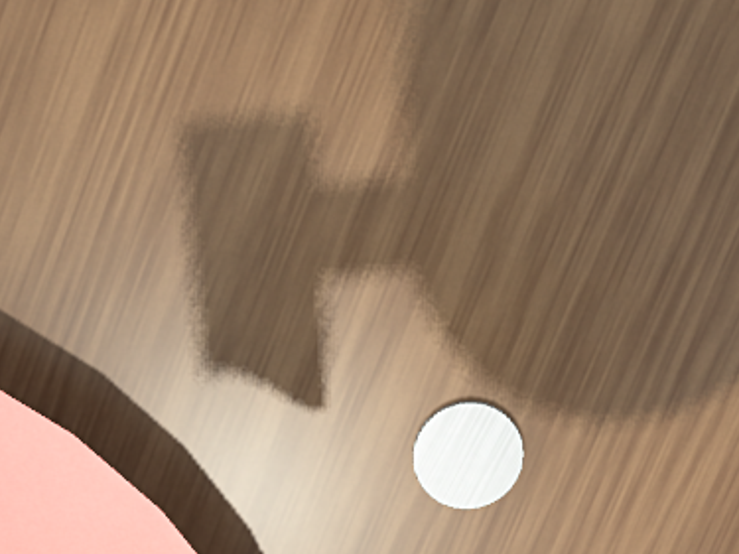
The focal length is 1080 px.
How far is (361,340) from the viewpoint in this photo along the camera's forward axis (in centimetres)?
21.7

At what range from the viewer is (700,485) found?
22.3cm

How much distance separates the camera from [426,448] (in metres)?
0.218

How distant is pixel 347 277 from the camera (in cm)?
21.5

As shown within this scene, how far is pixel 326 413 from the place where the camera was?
219 mm

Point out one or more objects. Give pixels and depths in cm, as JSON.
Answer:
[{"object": "coin", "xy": [468, 454], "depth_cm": 21.9}]

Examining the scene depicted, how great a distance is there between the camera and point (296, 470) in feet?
0.724

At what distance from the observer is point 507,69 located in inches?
8.25
